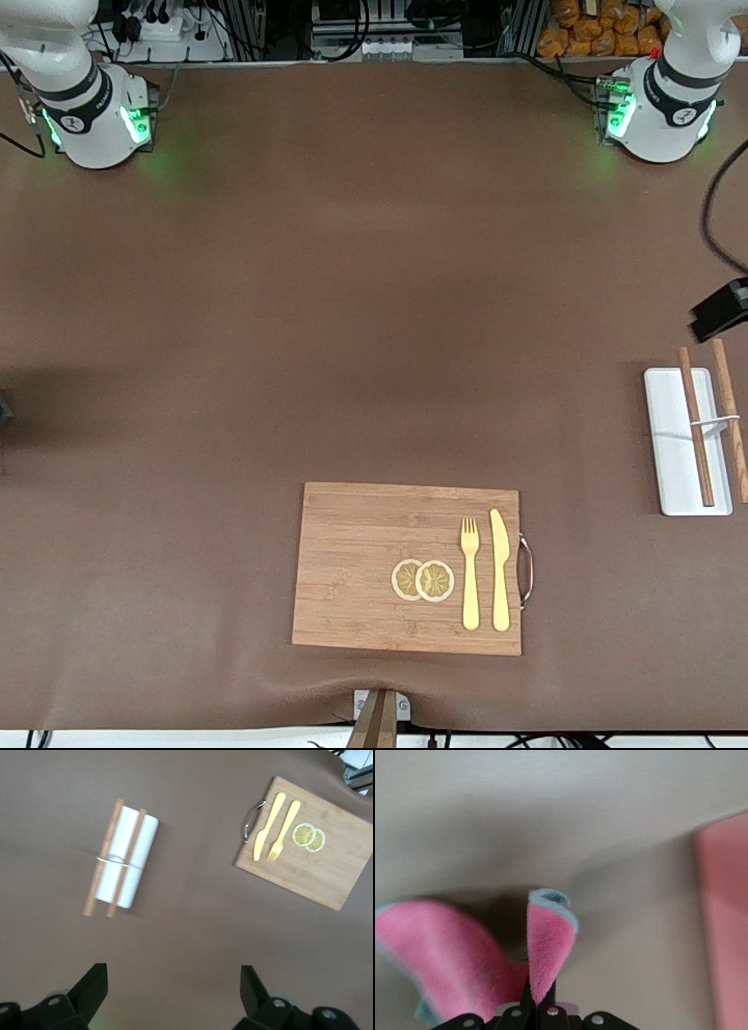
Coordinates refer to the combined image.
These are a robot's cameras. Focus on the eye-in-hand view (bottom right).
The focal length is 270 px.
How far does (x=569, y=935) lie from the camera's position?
0.149 meters

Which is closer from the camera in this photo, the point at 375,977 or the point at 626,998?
the point at 375,977

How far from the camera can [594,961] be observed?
0.845 ft

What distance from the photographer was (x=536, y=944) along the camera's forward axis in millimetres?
143

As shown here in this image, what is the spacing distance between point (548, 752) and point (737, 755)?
15.3 centimetres

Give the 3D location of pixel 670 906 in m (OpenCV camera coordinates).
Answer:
(0.101, 0.015, 0.251)

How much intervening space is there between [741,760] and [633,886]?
13.3 centimetres

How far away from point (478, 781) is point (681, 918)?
0.214 m

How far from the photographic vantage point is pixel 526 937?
0.239 meters

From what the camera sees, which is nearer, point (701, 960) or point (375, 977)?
point (375, 977)

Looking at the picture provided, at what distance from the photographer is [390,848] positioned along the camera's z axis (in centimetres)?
20.1

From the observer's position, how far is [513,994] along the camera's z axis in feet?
0.528

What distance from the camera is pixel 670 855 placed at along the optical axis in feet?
0.770

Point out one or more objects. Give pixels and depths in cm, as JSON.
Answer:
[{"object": "pink bin", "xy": [744, 932], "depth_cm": 25.4}, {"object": "cloth", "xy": [459, 959], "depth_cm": 17.5}]

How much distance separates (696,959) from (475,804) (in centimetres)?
25.3

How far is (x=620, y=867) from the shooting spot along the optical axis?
232 millimetres

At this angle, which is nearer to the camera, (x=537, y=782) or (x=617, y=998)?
(x=537, y=782)

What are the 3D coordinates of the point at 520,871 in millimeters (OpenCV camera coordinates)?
(-33, -15, 221)
